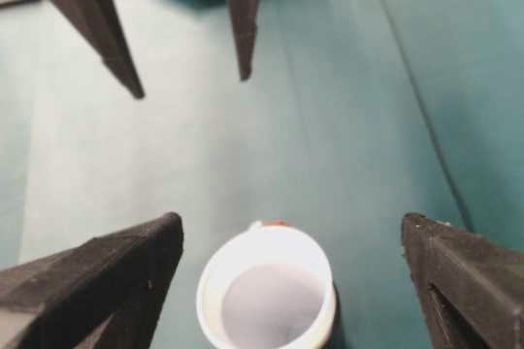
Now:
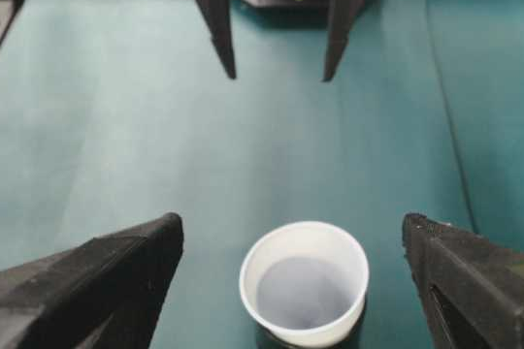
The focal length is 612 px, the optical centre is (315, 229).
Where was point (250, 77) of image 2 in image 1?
[190, 69]
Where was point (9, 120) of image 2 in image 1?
out of view
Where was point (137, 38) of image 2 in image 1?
[66, 48]
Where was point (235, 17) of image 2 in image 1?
[165, 7]
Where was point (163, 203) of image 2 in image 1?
[120, 224]
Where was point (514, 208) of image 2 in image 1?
[493, 158]
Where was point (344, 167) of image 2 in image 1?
[305, 147]
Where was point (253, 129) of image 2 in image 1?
[202, 125]
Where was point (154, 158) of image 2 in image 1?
[104, 177]
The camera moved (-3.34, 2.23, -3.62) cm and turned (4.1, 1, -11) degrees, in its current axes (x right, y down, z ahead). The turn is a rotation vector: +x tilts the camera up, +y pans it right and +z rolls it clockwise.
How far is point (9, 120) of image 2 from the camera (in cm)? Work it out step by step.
Same point in image 1: out of view, so can't triangulate
Depth: about 56.5 cm
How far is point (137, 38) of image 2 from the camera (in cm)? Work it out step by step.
Same point in image 1: (66, 48)
Lens distortion: small
Without the rotation = (66, 48) rotated by (-4.1, -1, 11) degrees = (93, 49)
Parallax in x = 93 - 137 = -44 px
Pixels from centre = 93 - 315 = -222 px
Depth = (focal length * move right - pixels from centre * move ahead) / parallax = (612 * (-3.34) - (-222) * (-3.62)) / (-44) = (-2044.08 - 803.64) / (-44) = -2847.72 / (-44) = 64.7 cm
